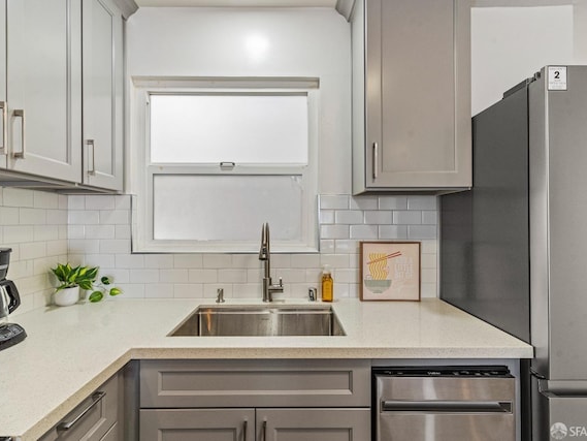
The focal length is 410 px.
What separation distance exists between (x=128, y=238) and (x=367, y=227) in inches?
49.1

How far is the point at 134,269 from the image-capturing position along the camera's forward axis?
7.02 ft

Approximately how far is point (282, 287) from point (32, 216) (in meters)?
1.19

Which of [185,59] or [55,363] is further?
[185,59]

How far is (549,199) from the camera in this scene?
1.28 metres

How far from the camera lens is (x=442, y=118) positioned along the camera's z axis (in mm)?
1755

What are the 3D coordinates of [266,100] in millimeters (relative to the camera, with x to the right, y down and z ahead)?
(-146, -651, 2249)

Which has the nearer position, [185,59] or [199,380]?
[199,380]

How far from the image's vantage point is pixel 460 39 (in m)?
1.76

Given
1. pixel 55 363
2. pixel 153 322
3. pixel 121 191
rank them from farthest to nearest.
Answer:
pixel 121 191 > pixel 153 322 > pixel 55 363

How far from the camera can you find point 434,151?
1756mm

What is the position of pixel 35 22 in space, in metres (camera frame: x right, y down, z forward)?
(-0.84, -0.65, 1.35)

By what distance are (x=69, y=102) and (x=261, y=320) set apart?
1259 millimetres

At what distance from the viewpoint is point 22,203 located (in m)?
1.78

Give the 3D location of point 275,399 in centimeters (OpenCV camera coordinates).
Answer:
(-6, 60, 138)

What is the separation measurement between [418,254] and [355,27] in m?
1.17

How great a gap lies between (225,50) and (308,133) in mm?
609

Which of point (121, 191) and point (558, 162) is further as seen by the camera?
point (121, 191)

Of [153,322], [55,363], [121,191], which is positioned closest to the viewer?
[55,363]

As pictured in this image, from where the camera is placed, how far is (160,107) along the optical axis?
7.32ft

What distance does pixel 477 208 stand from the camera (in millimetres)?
1713

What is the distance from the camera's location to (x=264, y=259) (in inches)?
78.3

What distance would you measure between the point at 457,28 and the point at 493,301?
1135 millimetres
